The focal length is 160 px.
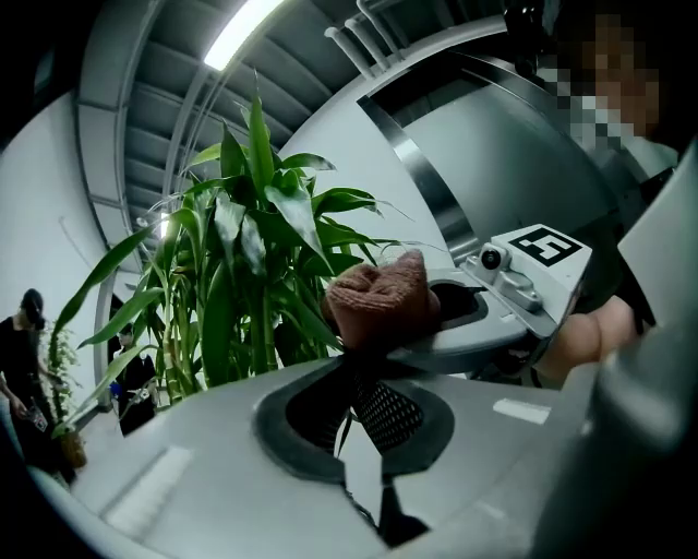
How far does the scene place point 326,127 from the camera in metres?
1.011

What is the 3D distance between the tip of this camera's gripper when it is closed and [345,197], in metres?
0.215

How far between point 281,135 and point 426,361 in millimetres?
2211

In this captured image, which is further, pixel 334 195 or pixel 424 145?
pixel 424 145

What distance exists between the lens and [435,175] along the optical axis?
1.416 ft

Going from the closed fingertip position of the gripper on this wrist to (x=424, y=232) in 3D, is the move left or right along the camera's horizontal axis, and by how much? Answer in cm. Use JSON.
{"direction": "right", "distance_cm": 22.8}

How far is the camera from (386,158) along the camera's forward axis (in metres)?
0.604

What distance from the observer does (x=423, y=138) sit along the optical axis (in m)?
0.581

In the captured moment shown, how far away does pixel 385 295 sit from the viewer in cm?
6.6

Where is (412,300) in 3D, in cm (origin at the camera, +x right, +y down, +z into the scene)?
(2.8, 1.1, 7.0)

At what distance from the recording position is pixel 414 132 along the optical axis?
0.612 metres

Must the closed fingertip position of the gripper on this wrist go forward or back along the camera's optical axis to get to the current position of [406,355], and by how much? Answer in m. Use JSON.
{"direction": "back", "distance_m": 0.030}

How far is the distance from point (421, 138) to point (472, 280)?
0.821m

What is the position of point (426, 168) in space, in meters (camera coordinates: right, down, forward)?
(0.255, -0.353, 0.451)

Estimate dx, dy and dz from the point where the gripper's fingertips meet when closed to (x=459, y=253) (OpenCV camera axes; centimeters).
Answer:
(27.7, -11.2, 26.5)

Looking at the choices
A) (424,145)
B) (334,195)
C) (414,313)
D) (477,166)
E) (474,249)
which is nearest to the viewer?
(414,313)

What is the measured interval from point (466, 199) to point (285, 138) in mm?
1948

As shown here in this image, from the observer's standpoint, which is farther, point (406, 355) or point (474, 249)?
point (474, 249)

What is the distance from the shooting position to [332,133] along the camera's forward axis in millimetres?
935

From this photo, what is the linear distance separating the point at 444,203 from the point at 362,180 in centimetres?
40.9

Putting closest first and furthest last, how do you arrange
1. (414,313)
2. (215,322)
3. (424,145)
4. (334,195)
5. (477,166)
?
(414,313) → (215,322) → (334,195) → (477,166) → (424,145)

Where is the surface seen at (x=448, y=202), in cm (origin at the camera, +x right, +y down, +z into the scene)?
(28.4, -21.0, 40.2)

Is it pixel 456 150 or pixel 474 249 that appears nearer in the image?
pixel 474 249

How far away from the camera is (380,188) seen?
610mm

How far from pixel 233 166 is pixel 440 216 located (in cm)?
48.7

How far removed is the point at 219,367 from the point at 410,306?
19.6cm

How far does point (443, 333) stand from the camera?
86mm
